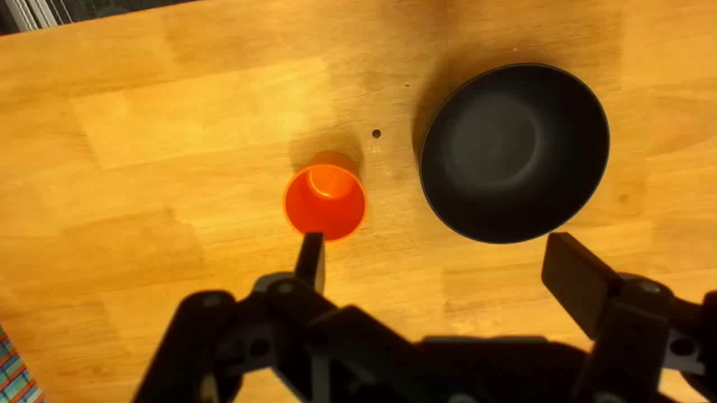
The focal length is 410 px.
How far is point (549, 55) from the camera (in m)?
0.400
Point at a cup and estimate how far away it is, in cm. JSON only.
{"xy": [325, 195], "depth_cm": 45.8}
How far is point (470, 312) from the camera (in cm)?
51.8
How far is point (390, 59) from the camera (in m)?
0.403
